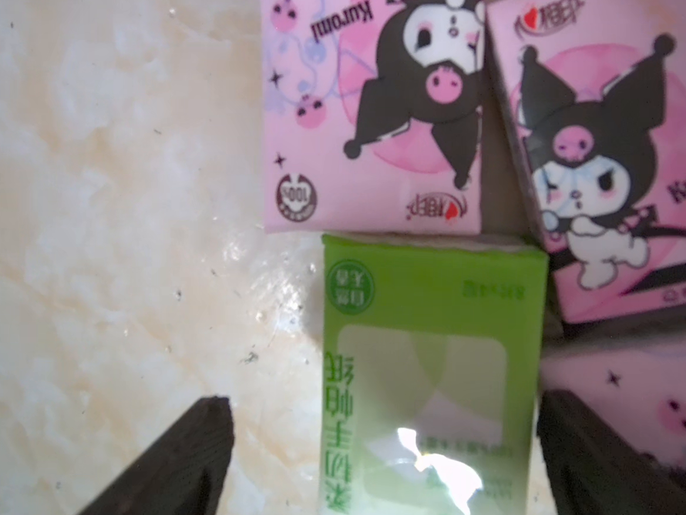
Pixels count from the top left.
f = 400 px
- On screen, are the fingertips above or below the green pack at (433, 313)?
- Below
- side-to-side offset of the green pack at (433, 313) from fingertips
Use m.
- Right by 0.012 meters
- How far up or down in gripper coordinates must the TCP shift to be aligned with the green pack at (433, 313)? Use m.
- Up by 0.027 meters
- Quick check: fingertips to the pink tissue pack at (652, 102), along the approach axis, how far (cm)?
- Approx. 1.7 centimeters
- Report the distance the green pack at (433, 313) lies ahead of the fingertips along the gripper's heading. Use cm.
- Approx. 0.8 centimeters
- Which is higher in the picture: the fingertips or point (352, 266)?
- Point (352, 266)
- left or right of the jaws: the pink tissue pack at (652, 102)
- Right
